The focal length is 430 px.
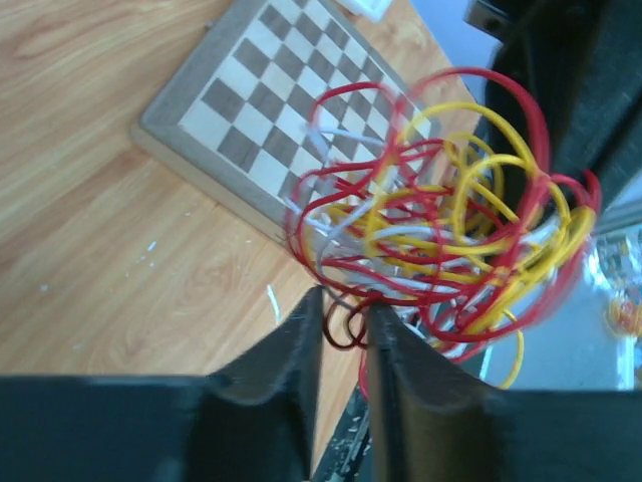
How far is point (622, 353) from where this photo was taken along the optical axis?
2.779 feet

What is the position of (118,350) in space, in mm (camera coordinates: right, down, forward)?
(-128, 70, 283)

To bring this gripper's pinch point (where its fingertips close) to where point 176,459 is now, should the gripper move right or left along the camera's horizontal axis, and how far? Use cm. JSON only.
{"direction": "left", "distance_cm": 1.9}

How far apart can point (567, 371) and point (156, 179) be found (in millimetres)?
666

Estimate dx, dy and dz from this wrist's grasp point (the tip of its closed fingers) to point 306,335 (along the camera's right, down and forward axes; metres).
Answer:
(-0.012, 0.003, -0.051)

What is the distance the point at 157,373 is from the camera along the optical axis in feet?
0.975

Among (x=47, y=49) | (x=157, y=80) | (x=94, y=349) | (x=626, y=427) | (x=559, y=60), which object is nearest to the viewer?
(x=626, y=427)

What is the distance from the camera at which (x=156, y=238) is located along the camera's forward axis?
0.319m

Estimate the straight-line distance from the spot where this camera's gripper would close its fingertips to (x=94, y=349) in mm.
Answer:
201

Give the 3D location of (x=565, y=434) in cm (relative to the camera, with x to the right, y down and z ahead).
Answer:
(1.8, 1.4, 3.1)

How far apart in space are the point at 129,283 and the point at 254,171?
0.128 meters

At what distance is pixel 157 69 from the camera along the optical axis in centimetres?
35.7

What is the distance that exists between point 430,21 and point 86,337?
0.734 metres

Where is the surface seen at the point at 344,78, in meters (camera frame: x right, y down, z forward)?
(0.026, -0.175, 0.469)

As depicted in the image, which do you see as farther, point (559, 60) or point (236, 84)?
point (236, 84)

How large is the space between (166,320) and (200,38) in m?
0.250

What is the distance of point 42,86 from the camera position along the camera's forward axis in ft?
0.980

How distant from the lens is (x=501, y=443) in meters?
0.031

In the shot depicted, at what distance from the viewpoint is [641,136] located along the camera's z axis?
11.1cm

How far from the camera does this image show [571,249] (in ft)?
0.396

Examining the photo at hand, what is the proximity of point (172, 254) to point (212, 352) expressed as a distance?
77 mm

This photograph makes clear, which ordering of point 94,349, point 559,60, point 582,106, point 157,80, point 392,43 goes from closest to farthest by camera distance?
point 582,106, point 559,60, point 94,349, point 157,80, point 392,43

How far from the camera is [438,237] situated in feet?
0.395

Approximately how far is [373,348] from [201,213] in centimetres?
27.4

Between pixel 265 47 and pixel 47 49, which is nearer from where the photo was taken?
pixel 47 49

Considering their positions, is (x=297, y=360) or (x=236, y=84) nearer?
(x=297, y=360)

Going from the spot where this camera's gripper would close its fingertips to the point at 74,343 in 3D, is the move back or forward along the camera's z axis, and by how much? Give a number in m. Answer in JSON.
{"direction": "forward", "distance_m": 0.120}
